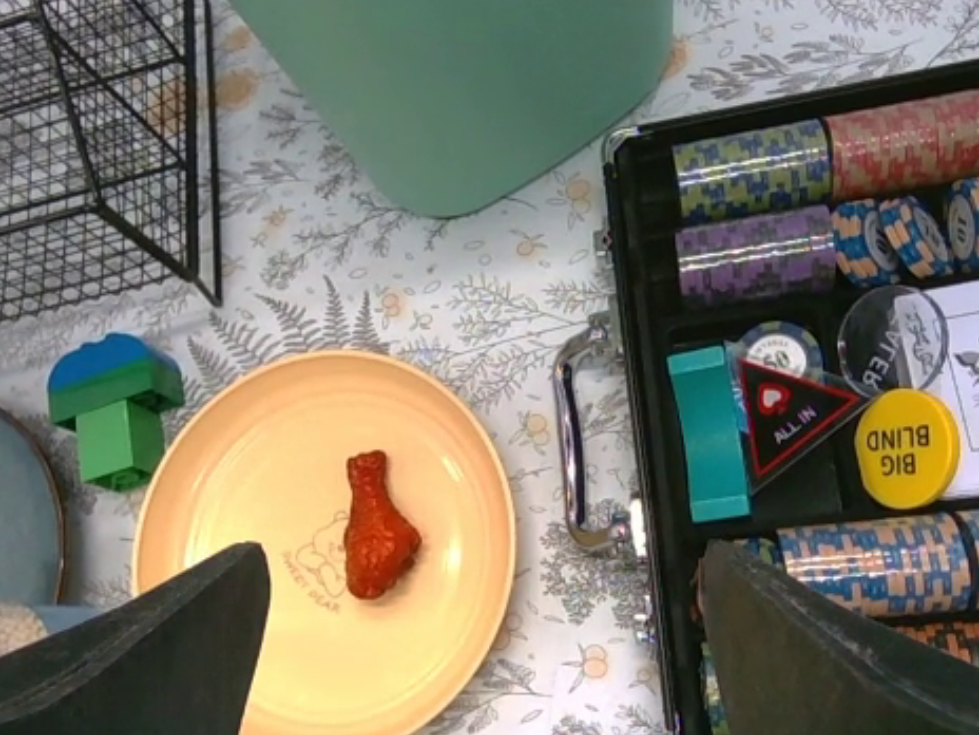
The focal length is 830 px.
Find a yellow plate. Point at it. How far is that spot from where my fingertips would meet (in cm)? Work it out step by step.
Where the fingertips would meet: at (482, 564), depth ~ 14.9 cm
Yellow plate: at (355, 674), depth ~ 39.9 cm
Forward = object depth - fingertip depth = 39.9 - 14.9 = 25.0 cm
Right of the fingertips ~ -6.4 cm
Down from the fingertips ~ 8.6 cm
Total distance = sqrt(forward**2 + right**2 + down**2) = sqrt(25.0**2 + (-6.4)**2 + 8.6**2) = 27.2 cm
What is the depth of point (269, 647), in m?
0.41
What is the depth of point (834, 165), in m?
0.36
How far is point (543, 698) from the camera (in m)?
0.38
